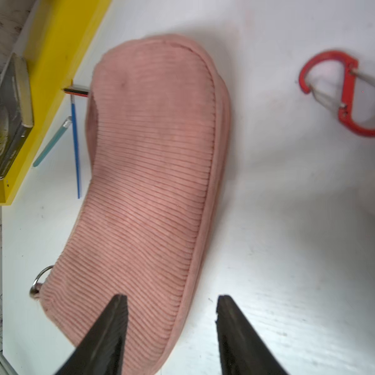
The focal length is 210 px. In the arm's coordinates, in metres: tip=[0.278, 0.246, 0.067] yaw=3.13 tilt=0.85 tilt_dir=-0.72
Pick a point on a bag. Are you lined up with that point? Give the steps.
Bag: at (150, 178)
Spot straight below the gripper: (229, 269)
Error right in the picture ≈ -0.050 m
Error up in the picture ≈ 0.058 m
Picture right, in the arm's axes = (cos(yaw), sin(yaw)) = (cos(3.13), sin(3.13)) = (-1.000, 0.012)
Picture up, in the arm's axes = (-sin(yaw), cos(yaw)) = (-0.012, -1.000)
Move = error right * picture right + error up * picture up = -0.050 * (-1.000, 0.012) + 0.058 * (-0.012, -1.000) = (0.049, -0.059) m
Goal = tip + move = (0.278, 0.246) + (0.049, -0.059) = (0.327, 0.187) m
Distance to move = sqrt(0.049^2 + (-0.059)^2) = 0.077 m
Lined up (within 0.02 m)? 0.077 >= 0.02, so no
